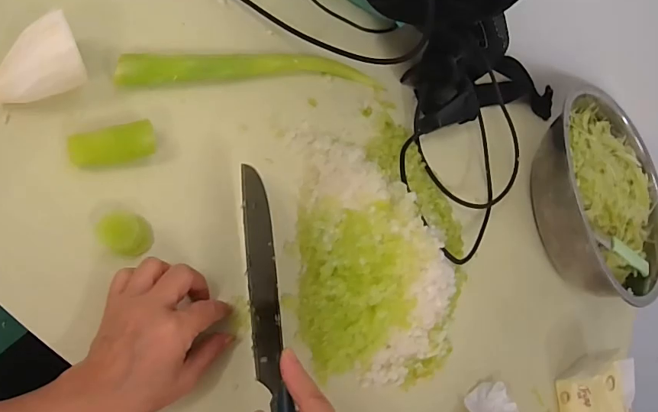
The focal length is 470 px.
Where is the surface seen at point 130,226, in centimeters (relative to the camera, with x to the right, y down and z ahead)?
(-14.1, 1.7, 31.7)

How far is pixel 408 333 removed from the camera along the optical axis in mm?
384

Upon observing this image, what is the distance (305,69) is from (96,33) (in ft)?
0.67

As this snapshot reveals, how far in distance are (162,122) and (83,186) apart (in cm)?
8.9

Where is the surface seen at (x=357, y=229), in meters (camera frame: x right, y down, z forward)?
(0.023, 0.019, 0.387)

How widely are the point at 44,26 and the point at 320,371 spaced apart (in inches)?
13.58

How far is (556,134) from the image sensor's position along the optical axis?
21.24 inches

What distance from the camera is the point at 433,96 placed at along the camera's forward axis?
49.2 cm

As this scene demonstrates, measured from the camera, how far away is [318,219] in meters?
0.40

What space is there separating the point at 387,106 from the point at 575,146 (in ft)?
0.88

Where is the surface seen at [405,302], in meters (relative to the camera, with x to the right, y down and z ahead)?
(0.065, 0.080, 0.381)

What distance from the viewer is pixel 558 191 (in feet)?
1.62

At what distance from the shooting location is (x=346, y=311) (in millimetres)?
373

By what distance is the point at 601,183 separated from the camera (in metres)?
0.53

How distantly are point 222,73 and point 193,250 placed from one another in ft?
0.51

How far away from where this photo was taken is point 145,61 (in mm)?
349

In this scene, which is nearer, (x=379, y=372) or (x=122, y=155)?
(x=122, y=155)

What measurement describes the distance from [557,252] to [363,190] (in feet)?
0.93

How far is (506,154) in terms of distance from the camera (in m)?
0.55
